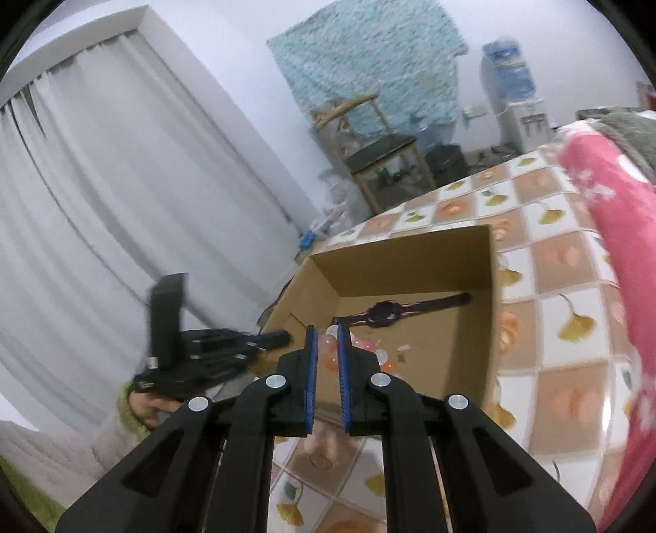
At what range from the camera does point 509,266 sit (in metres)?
0.295

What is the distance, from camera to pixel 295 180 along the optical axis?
1661 mm

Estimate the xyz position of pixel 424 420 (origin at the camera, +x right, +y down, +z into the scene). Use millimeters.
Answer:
(30, 44, 63)

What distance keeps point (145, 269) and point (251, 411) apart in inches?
53.92

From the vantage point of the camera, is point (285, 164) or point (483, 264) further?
point (285, 164)

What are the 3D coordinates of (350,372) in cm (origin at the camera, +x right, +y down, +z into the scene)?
(0.9, 3.4, 8.4)

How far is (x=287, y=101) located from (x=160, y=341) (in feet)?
6.660

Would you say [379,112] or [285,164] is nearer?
[379,112]

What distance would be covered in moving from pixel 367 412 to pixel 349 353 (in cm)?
3.0

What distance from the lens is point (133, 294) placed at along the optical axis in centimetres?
102.1

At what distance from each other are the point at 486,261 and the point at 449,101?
5.375 ft

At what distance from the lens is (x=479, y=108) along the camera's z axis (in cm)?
121.0

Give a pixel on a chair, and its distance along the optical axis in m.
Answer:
(381, 156), 1.177 m

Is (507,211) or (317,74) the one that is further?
(317,74)

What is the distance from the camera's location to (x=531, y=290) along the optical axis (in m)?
0.247

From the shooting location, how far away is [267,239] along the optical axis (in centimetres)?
168.6

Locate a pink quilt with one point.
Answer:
[606,213]

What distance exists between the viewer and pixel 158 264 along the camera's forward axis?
45.01 inches

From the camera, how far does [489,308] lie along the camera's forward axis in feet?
0.917
